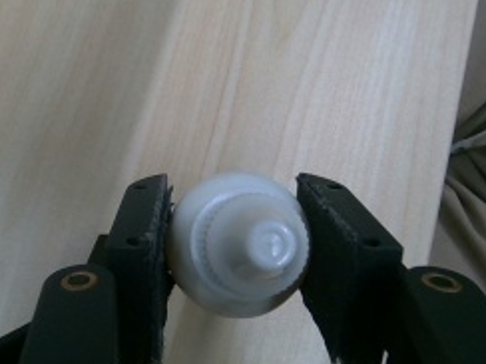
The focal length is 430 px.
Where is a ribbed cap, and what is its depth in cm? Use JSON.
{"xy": [238, 257], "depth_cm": 7.7}
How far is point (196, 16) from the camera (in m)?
0.157
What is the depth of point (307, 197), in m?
0.098
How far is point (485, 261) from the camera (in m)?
0.241
